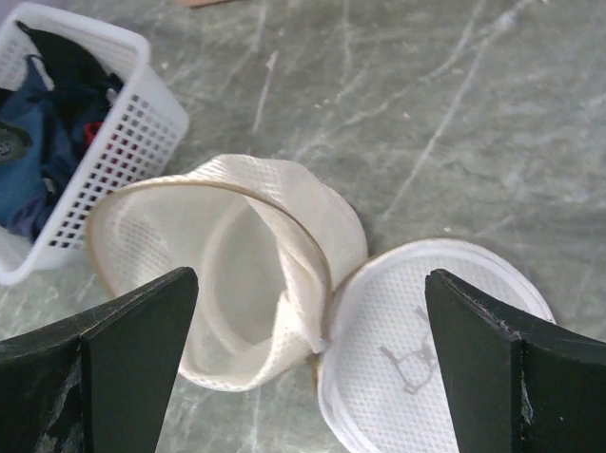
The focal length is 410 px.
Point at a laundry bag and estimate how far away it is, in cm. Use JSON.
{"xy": [244, 220], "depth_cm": 39.8}
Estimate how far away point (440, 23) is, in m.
0.363
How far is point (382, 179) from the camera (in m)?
0.346
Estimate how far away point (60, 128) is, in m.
0.445
